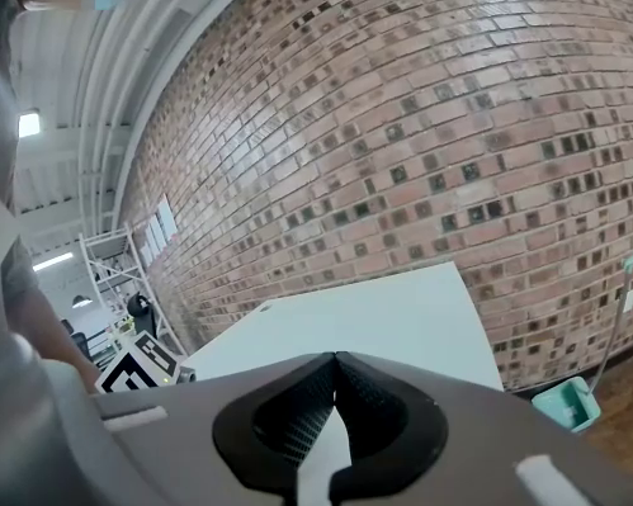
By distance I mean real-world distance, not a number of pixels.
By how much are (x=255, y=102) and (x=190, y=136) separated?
519 millimetres

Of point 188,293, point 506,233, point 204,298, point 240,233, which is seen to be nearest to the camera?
point 506,233

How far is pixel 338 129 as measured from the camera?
546 millimetres

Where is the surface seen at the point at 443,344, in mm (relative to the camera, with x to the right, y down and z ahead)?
(186, 136, 230)

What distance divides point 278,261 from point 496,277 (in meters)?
0.800

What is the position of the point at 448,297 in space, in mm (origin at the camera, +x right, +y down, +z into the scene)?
(269, 91, 332)

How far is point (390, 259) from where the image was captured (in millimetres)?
583

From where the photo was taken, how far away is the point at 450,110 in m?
0.381

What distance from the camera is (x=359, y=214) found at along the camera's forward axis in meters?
0.594

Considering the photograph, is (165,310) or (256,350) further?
(165,310)

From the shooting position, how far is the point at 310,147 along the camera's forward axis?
23.89 inches

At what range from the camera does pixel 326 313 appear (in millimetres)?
516

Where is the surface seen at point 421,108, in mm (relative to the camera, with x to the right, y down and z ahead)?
(285, -411, 416)

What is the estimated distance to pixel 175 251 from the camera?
51.37 inches

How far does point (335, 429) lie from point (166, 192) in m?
1.603

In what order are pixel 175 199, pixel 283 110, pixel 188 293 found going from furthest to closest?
pixel 188 293
pixel 175 199
pixel 283 110

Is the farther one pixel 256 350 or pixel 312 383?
pixel 256 350

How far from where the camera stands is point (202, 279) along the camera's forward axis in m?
1.196

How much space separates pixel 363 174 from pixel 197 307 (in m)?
1.526

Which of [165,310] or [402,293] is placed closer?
[402,293]

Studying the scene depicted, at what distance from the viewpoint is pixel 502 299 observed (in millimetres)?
430

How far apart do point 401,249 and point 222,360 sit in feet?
2.043

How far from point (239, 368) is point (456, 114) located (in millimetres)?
870
